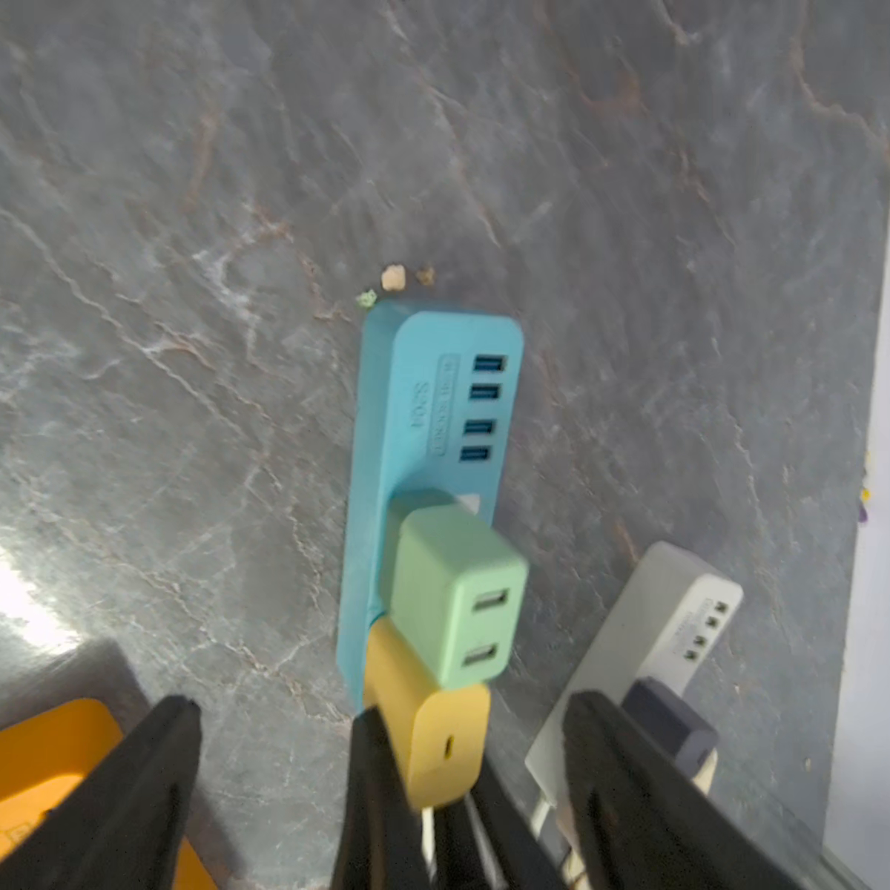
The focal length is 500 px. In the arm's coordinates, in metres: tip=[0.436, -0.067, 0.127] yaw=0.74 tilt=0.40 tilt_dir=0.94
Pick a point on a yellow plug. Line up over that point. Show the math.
Yellow plug: at (433, 721)
Spot straight below the gripper: (258, 471)
Offset right in the picture: about 0.023 m
Offset up in the picture: about -0.028 m
Picture right, in the arm's axes = (cos(yaw), sin(yaw)) = (cos(0.74), sin(0.74)) = (0.738, 0.674)
Picture up, in the arm's axes = (-sin(yaw), cos(yaw)) = (-0.674, 0.738)
Move = offset right * picture right + offset up * picture up = 0.023 * (0.738, 0.674) + (-0.028) * (-0.674, 0.738) = (0.036, -0.005) m
New position = tip + move = (0.436, -0.067) + (0.036, -0.005) = (0.472, -0.072) m
Distance to move = sqrt(0.036^2 + (-0.005)^2) = 0.036 m
Lined up before the move (within 0.02 m)? 0.036 >= 0.02, so no
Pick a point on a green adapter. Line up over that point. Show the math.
Green adapter: at (452, 595)
Spot straight below the gripper: (258, 471)
Offset right in the picture: about 0.027 m
Offset up in the picture: about 0.006 m, after correcting for the viewing angle (in raw pixels, the point is below the landing spot)
Picture right, in the arm's axes = (cos(yaw), sin(yaw)) = (cos(0.74), sin(0.74)) = (0.738, 0.674)
Picture up, in the arm's axes = (-sin(yaw), cos(yaw)) = (-0.674, 0.738)
Move = offset right * picture right + offset up * picture up = 0.027 * (0.738, 0.674) + 0.006 * (-0.674, 0.738) = (0.016, 0.023) m
New position = tip + move = (0.436, -0.067) + (0.016, 0.023) = (0.452, -0.044) m
Distance to move = sqrt(0.016^2 + 0.023^2) = 0.028 m
Lined up before the move (within 0.02 m)? 0.028 >= 0.02, so no
